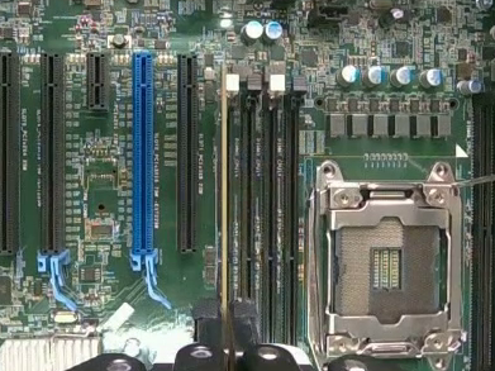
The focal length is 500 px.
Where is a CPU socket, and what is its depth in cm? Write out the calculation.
Pixel: (384, 241)
Edges: (307, 267), (461, 267)
Size in pixels = 461 - 307 = 154 px
Actual size ≈ 7.6 cm
Distance = focal length · actual size / size in pixels = 500 · 7.6 / 154 = 24.7 cm
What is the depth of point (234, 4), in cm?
23.4
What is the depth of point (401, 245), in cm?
23.7
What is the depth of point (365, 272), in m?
0.236
